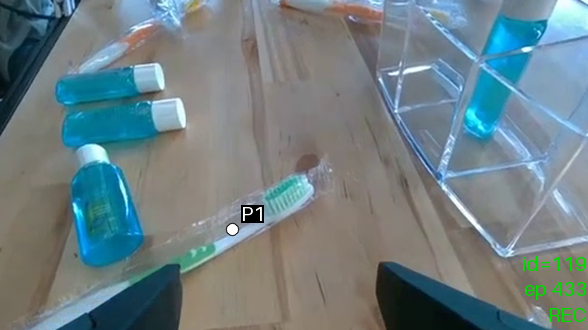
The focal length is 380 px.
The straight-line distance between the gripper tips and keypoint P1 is 11.2 centimeters.
